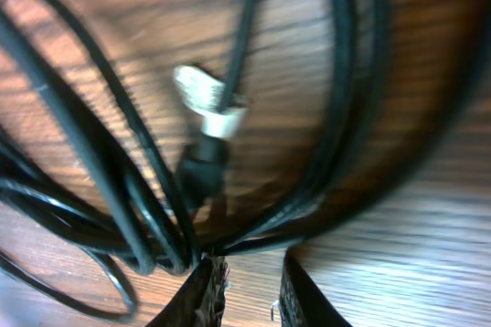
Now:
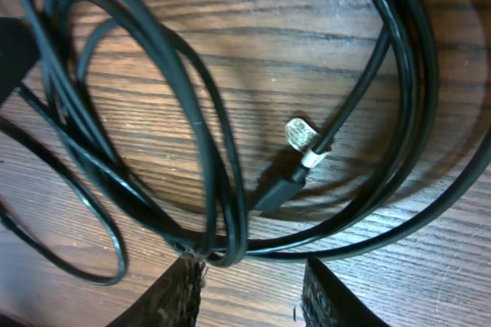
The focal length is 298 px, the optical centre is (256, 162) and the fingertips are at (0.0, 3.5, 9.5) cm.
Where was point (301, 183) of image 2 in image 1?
[217, 162]
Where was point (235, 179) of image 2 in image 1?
[154, 171]
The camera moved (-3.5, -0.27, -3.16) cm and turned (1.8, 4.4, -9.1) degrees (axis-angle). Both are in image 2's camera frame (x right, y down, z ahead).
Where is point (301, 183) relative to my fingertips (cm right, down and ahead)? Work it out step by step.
Match in image 1: (217, 162)
Lens distortion: small
With the camera's turn undone = (217, 162) rotated by (-1.8, -4.4, 9.1) degrees = (193, 163)
Shift in x = 193 - 301 = -108 px
Pixels from centre = 193 - 256 = -63 px
Depth = (focal length * move right - pixels from centre * move ahead) / shift = (298 * (-3.5) - (-63) * (-3.16)) / (-108) = (-1043 - 199.08) / (-108) = -1242.08 / (-108) = 11.5 cm
Right of the camera = (x - centre x) * depth / focal length = (301 - 256) * 11.5 / 298 = 1.7 cm
Down from the camera = (y - centre y) * depth / focal length = (183 - 162) * 11.5 / 298 = 0.8 cm
From the fingertips = (right, down, depth) - fingertips = (1.7, 0.8, 11.5) - (0.0, 3.5, 9.5) = (1.7, -2.7, 2.0) cm
Is that point where the fingertips would close? no
